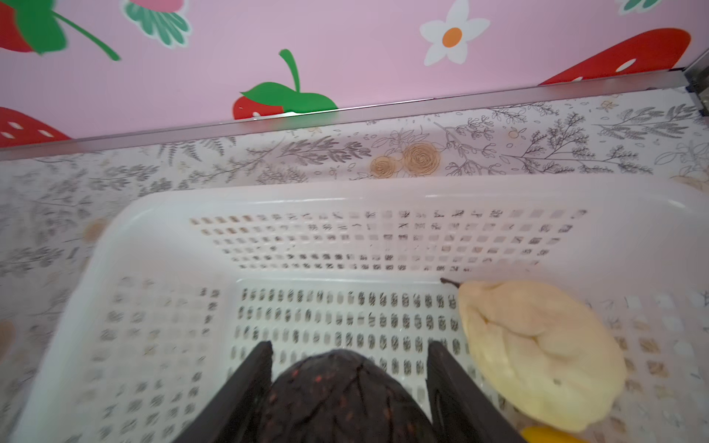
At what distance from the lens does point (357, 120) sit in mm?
305

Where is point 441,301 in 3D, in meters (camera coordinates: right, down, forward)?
(0.078, 0.069, 0.213)

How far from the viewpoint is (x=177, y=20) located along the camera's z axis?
244mm

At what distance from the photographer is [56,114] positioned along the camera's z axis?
357 millimetres

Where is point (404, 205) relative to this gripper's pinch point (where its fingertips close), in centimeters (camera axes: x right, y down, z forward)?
(3.3, -5.6, 5.3)

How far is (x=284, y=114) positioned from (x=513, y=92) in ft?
0.95

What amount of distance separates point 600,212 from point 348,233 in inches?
5.65

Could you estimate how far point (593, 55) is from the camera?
26.4 cm

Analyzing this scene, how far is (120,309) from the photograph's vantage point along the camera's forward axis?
164 millimetres

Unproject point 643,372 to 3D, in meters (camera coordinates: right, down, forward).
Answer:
(0.208, 0.105, 0.176)

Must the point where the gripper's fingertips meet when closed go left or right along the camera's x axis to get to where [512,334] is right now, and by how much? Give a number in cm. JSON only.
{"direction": "right", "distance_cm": 9.6}

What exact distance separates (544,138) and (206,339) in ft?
1.22

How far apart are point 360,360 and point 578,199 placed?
0.442 feet

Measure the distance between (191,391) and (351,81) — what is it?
0.33 metres

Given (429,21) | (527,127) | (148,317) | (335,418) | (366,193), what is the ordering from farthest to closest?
1. (527,127)
2. (429,21)
3. (148,317)
4. (366,193)
5. (335,418)

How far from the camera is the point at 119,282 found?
6.52 inches

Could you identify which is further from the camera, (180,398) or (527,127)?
(527,127)

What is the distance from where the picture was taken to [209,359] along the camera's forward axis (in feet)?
0.73

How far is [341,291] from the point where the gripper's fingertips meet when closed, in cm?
13.6

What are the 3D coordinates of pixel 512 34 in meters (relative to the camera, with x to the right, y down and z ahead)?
(0.161, -0.168, 0.247)

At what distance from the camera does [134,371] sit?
16.9 cm

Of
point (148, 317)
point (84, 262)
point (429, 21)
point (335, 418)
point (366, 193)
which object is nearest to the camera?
point (335, 418)

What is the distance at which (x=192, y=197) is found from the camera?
0.17 m

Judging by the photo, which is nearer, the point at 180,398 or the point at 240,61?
the point at 180,398

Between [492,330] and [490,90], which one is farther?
[490,90]

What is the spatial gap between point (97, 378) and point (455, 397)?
208 mm

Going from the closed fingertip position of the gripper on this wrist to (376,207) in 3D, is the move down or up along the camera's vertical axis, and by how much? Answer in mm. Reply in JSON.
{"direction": "up", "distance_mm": 55}
